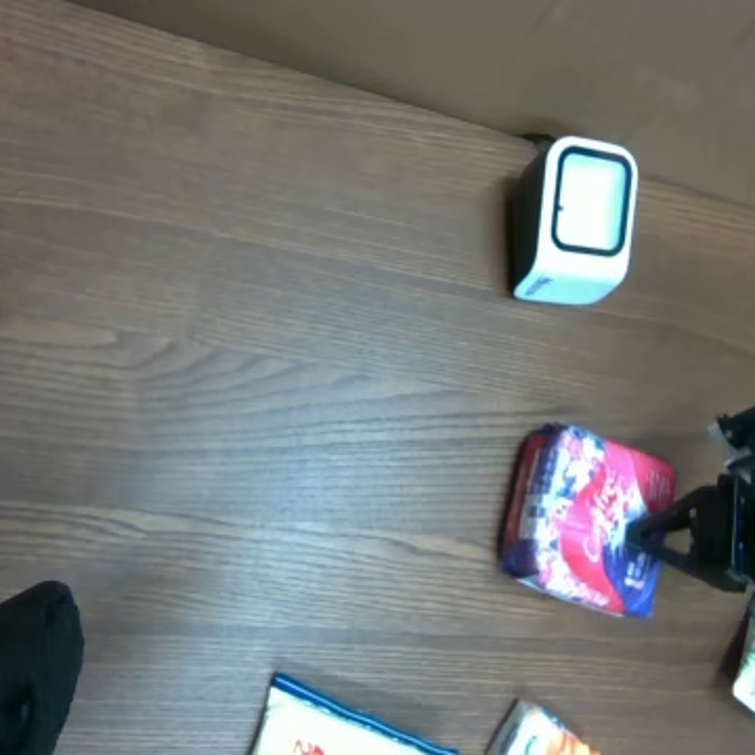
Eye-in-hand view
Scanning this photo from top to bottom, which do you reach first, the small packet at (592, 485) or the white barcode scanner?
1: the white barcode scanner 2: the small packet
1
If someone viewed this photo upside down, would the white barcode scanner look higher than the small packet at (592, 485) to them?
1: no 2: yes
1
